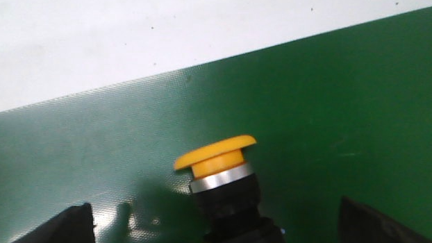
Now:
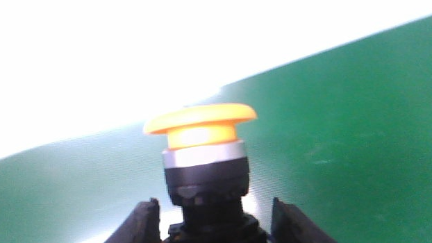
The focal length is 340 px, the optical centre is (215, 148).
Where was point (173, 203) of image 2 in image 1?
moved
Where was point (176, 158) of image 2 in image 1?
moved
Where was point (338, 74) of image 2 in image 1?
[278, 73]
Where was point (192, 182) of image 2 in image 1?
moved
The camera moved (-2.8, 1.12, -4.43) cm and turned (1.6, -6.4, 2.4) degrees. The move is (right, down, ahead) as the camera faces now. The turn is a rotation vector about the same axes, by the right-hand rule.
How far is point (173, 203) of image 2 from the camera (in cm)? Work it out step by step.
In image 1: it moved, so can't triangulate
Depth ≈ 11.6 cm
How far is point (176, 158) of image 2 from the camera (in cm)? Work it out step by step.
In image 1: it moved, so can't triangulate
Depth ≈ 11.5 cm
